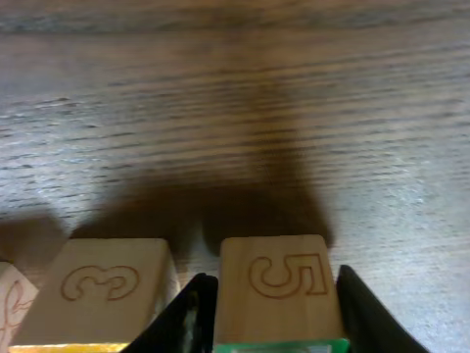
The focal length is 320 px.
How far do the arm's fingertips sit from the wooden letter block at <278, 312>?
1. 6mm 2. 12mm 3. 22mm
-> 3.
